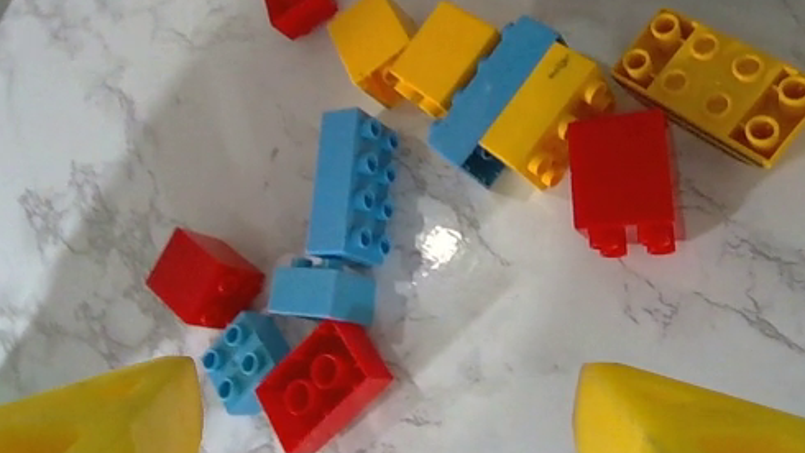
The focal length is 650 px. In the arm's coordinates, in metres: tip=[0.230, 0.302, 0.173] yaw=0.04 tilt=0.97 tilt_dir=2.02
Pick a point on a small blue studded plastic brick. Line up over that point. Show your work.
Small blue studded plastic brick: at (327, 291)
Where the gripper would land: (626, 420)
Gap right in the picture ≈ -0.100 m
Gap up in the picture ≈ 0.048 m
Picture right, in the arm's axes = (cos(yaw), sin(yaw)) = (cos(0.04), sin(0.04)) = (0.999, 0.040)
Picture up, in the arm's axes = (-sin(yaw), cos(yaw)) = (-0.040, 0.999)
Move = gap right × picture right + gap up × picture up = -0.100 × (0.999, 0.040) + 0.048 × (-0.040, 0.999) = (-0.102, 0.044) m
Goal = tip + move = (0.230, 0.302) + (-0.102, 0.044) = (0.128, 0.346) m
Length of the move = √((-0.102)² + 0.044²) = 0.111 m
Lined up to begin with (within 0.02 m)? 0.111 ≥ 0.02, so no
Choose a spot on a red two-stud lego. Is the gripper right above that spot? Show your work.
Red two-stud lego: at (623, 181)
Where the gripper would land: (626, 420)
Gap right in the picture ≈ 0.017 m
Gap up in the picture ≈ 0.071 m
Picture right, in the arm's axes = (cos(yaw), sin(yaw)) = (cos(0.04), sin(0.04)) = (0.999, 0.040)
Picture up, in the arm's axes = (-sin(yaw), cos(yaw)) = (-0.040, 0.999)
Move = gap right × picture right + gap up × picture up = 0.017 × (0.999, 0.040) + 0.071 × (-0.040, 0.999) = (0.014, 0.072) m
Goal = tip + move = (0.230, 0.302) + (0.014, 0.072) = (0.244, 0.374) m
Length of the move = √(0.014² + 0.072²) = 0.073 m
Lined up (within 0.02 m)? 0.073 ≥ 0.02, so no
